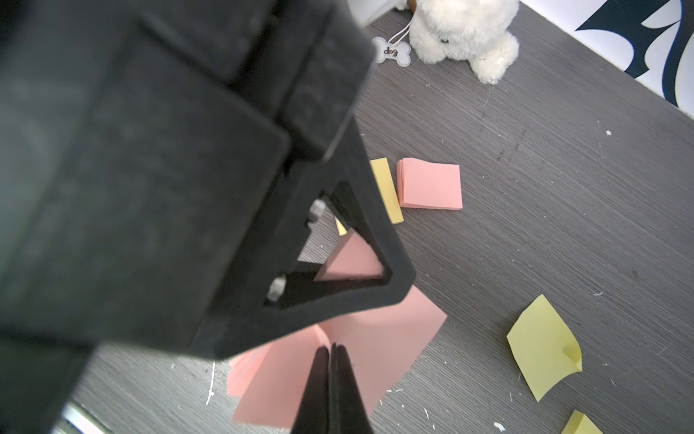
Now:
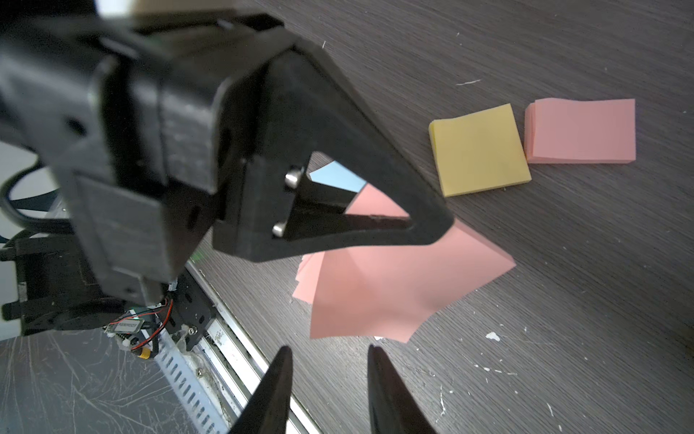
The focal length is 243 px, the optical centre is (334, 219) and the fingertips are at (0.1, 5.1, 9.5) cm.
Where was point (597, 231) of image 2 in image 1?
[445, 260]
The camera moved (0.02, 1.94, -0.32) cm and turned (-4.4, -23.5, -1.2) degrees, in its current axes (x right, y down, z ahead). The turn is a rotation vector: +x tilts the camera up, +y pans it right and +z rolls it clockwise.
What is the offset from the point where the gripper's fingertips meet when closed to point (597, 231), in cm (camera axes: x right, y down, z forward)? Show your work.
In image 1: (445, 260)
Lens distortion: small, but non-square pixels can throw off triangulation
Depth ~ 21.0 cm
Right of the camera = (x - centre x) * depth / focal length = (597 - 334) * 21.0 / 243 = 22.7 cm
Down from the camera = (y - centre y) * depth / focal length = (231 - 219) * 21.0 / 243 = 1.0 cm
Offset = (right, down, depth) - fingertips = (22.7, 1.0, 21.0) - (0.1, 5.1, 9.5) = (22.6, -4.1, 11.5) cm
If I closed now, would that point be between the fingertips? no
